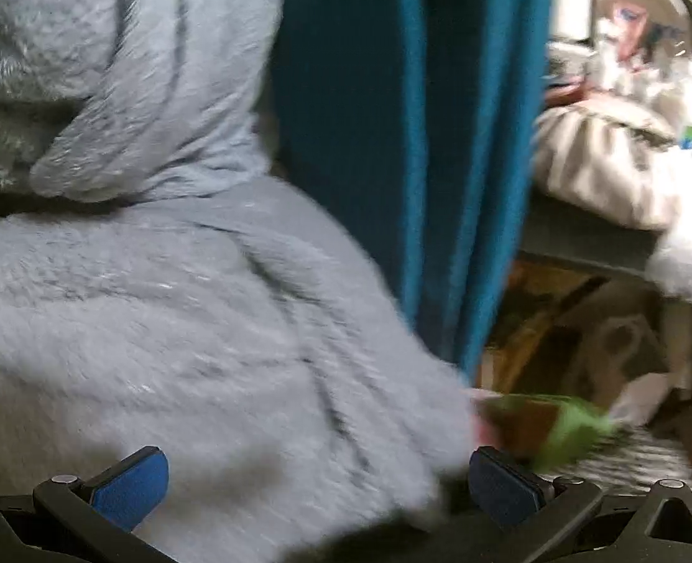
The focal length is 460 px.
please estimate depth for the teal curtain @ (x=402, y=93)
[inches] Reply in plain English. The teal curtain @ (x=402, y=93) has a depth from the camera of 10.1 in.
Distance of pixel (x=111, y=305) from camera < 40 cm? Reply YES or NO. YES
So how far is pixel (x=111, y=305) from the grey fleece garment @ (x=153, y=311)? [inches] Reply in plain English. The grey fleece garment @ (x=153, y=311) lies at a distance from pixel (x=111, y=305) of about 0.8 in.
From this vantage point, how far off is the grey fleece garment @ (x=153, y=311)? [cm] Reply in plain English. The camera is separated from the grey fleece garment @ (x=153, y=311) by 20.8 cm.
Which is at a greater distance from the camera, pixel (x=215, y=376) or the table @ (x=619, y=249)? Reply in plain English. Of the pair pixel (x=215, y=376) and the table @ (x=619, y=249), the one farther out is the table @ (x=619, y=249).
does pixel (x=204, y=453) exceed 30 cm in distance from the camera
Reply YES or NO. NO
